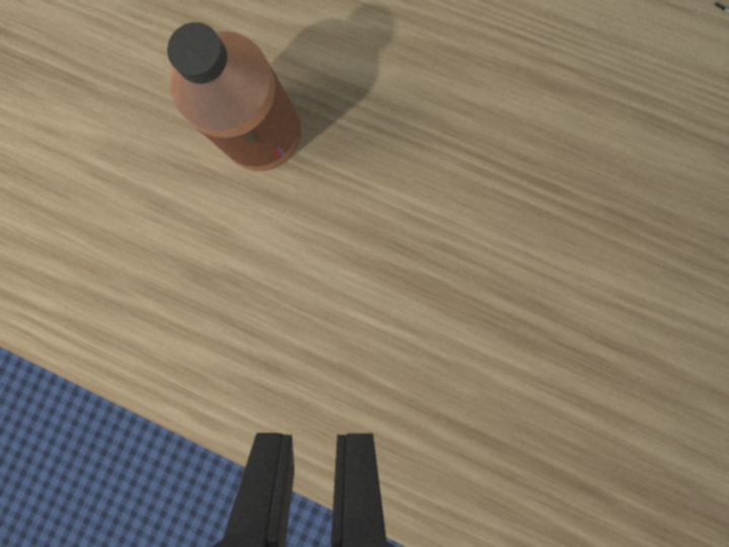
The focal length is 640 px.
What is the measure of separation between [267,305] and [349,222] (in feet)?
0.290

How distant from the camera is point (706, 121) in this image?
469 mm

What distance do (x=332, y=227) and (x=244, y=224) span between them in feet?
0.224

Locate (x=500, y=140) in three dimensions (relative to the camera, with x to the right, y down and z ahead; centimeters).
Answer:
(10.2, -10.0, 48.1)

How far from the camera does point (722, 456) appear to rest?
17.64 inches

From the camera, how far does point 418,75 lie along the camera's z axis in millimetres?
491

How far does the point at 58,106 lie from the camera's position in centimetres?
51.5

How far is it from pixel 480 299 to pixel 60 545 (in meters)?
0.988

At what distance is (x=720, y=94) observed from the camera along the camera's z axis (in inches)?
18.48

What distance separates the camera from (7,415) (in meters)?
1.134

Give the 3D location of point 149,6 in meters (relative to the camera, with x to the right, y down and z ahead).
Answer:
(-0.173, -0.214, 0.516)

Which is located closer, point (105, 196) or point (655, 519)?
point (655, 519)

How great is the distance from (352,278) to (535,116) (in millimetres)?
182

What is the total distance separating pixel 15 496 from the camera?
1120mm

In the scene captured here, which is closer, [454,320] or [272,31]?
[454,320]

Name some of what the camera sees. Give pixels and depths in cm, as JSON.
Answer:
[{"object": "bottle", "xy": [232, 96], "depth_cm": 37.7}, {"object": "bolt", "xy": [721, 7], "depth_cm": 47.0}]

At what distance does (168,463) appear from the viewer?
1101 mm

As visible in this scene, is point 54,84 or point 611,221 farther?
point 54,84
